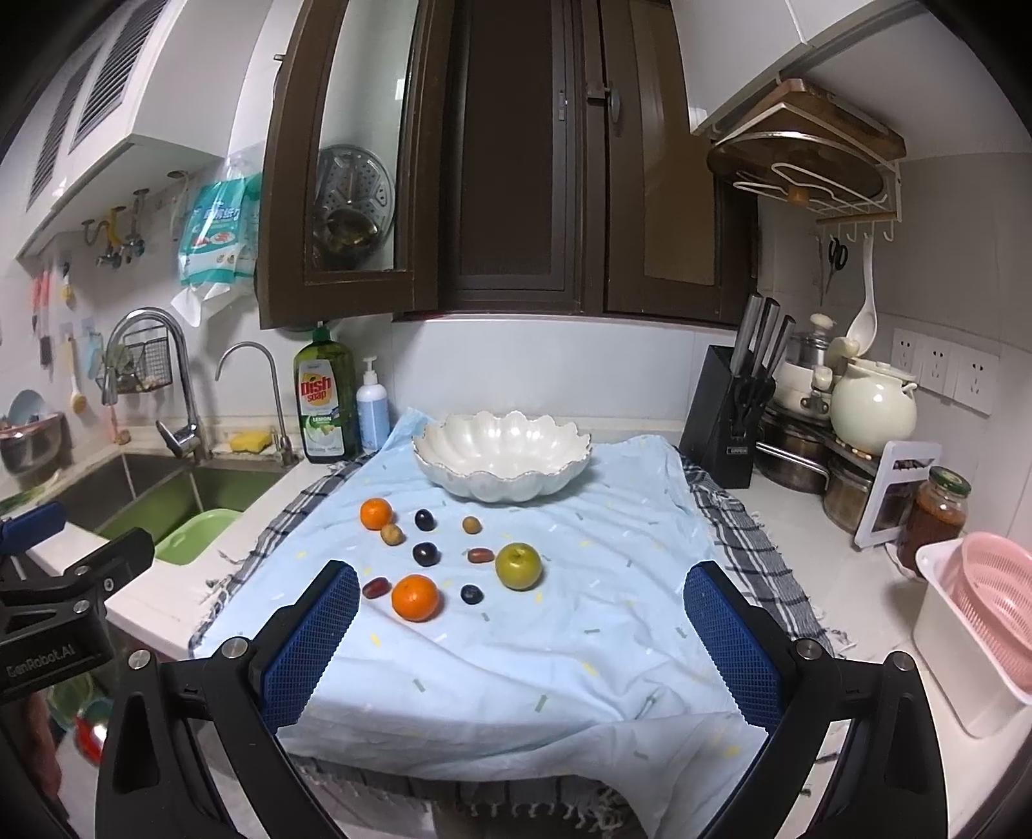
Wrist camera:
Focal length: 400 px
**Question:** What gripper opening do I need for the green apple? Give it in mm. Spell it out.
**Answer:** Forty-seven millimetres.

**Question:** Which of the white bowl at pixel column 485, row 455 and the green apple is at the greater distance from the camera?
**Answer:** The white bowl.

**Question:** What's the length of the vector from the pale blue cloth at pixel column 589, row 674 to the white bowl at pixel column 485, row 455? Give it in mm. Spell it out.
**Answer:** Four hundred seventy-five millimetres.

